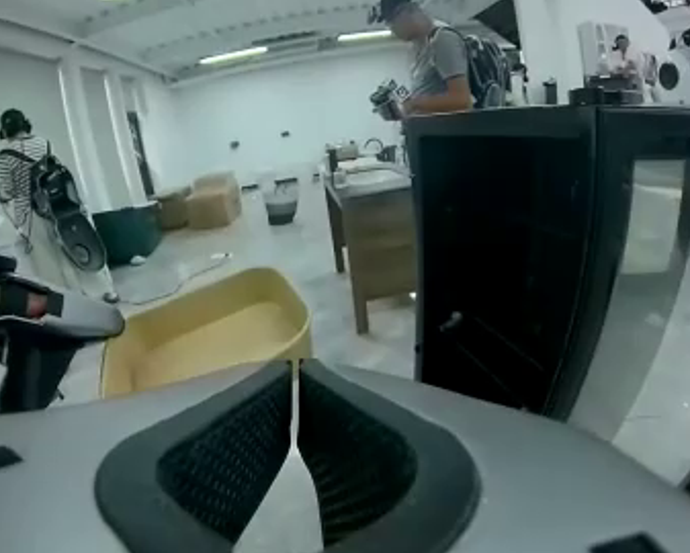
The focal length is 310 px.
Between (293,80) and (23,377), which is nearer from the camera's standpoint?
(23,377)

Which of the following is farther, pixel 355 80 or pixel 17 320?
pixel 355 80

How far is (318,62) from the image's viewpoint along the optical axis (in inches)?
166.79

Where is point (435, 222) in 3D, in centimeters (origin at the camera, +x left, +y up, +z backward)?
(-17.7, 10.1, -59.5)

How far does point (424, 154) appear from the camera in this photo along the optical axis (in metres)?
0.534

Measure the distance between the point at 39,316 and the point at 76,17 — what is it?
4211mm

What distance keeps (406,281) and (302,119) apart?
408.7 centimetres

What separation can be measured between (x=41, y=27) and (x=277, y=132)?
360.6 centimetres

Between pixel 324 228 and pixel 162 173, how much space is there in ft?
11.072

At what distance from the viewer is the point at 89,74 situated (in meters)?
2.621

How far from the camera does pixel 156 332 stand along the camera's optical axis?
27.0 cm

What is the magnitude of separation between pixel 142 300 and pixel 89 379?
91.6cm

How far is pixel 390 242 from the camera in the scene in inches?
57.06

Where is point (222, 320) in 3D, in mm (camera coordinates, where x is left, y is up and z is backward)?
(121, -47, -299)

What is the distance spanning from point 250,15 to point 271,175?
2.546m

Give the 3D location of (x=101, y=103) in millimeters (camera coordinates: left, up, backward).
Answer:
(3295, 2244, -2961)

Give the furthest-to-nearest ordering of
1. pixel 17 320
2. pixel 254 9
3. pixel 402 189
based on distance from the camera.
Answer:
pixel 254 9 > pixel 402 189 > pixel 17 320

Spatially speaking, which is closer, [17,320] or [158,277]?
[17,320]

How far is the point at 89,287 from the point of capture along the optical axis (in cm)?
191.5

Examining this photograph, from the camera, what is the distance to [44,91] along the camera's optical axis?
1.984 m

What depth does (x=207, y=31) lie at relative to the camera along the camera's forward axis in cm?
339.9

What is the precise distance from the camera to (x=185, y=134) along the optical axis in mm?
4316

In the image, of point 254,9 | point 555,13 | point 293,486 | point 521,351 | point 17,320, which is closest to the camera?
point 17,320
